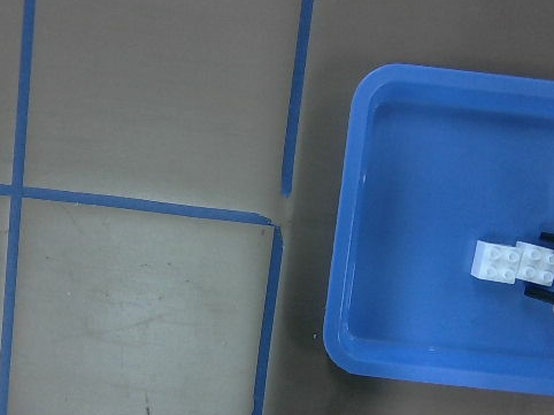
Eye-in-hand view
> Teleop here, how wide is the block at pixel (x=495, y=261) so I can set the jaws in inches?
1.5 inches
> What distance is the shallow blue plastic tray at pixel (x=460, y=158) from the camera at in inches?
18.7 inches
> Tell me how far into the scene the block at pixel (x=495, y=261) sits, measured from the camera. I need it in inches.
18.3 inches
